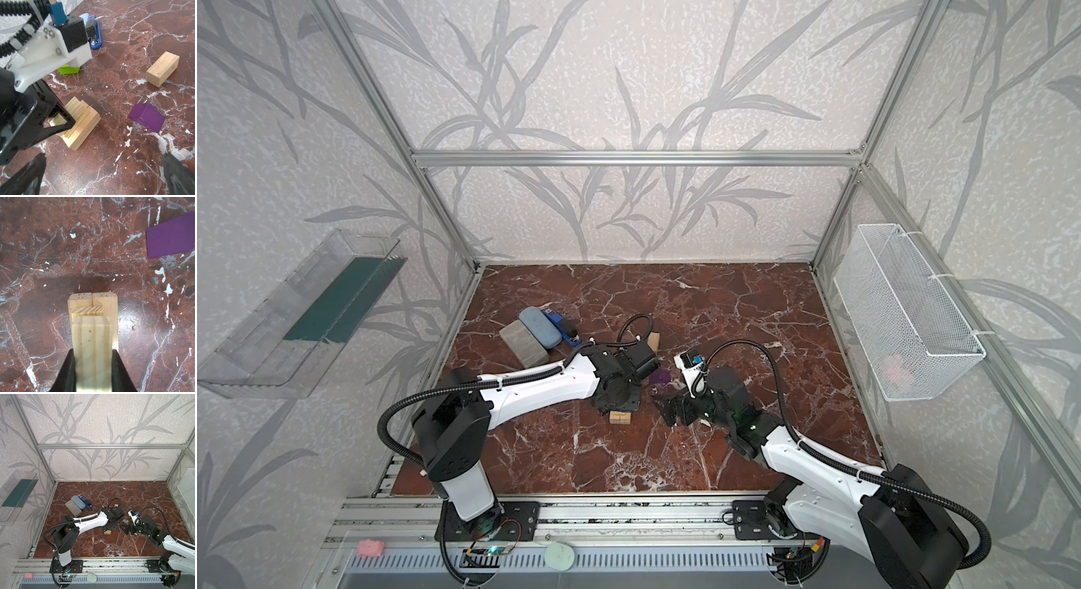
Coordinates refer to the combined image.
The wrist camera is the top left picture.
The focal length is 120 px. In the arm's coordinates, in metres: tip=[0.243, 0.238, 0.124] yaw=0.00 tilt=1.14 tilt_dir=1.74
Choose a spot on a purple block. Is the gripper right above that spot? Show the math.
Purple block: at (148, 117)
Where the gripper would land: (127, 171)
Error right in the image: about 0.048 m
Error up in the image: about 0.067 m
Image right, in the arm's axes = (cos(yaw), sin(yaw)) = (cos(0.00), sin(0.00)) = (1.000, 0.000)
Image up, in the arm's axes = (-sin(yaw), cos(yaw)) = (0.000, 1.000)
Move = error right * image right + error up * image up = 0.048 * (1.000, 0.000) + 0.067 * (0.000, 1.000) = (0.048, 0.067) m
Target = tip + move = (0.243, 0.238) + (0.048, 0.067) = (0.291, 0.305) m
Length of the move = sqrt(0.048^2 + 0.067^2) = 0.082 m
Lined up (within 0.02 m)? 0.082 >= 0.02, so no
